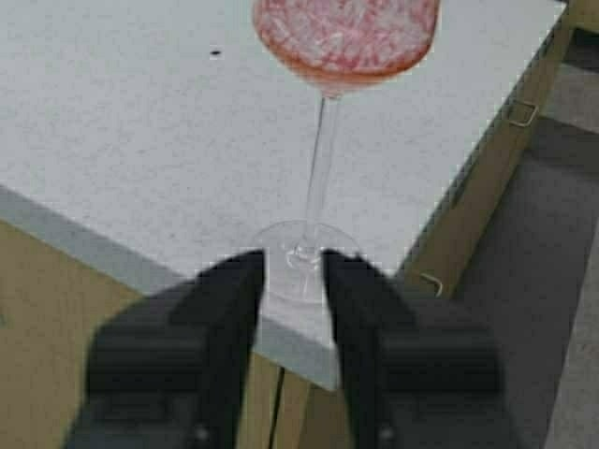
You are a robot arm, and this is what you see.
<question>From the camera, how far is the spot at (547, 135)?</question>
<answer>220.7 cm</answer>
<question>Find the depth of the spot at (15, 285).</question>
<answer>51.6 cm</answer>
<question>which one closer to camera, the spot at (63, 250) or the spot at (509, 346)?</question>
<answer>the spot at (63, 250)</answer>
<question>Looking at this photo, what's the depth of the spot at (265, 62)?</question>
<answer>57.1 cm</answer>
